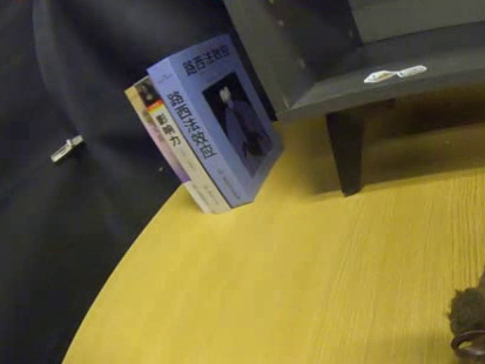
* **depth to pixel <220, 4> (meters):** 0.718
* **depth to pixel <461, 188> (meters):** 0.308
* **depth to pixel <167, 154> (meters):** 0.527
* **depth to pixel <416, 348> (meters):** 0.202
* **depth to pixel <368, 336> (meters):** 0.235
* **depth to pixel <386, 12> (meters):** 0.503
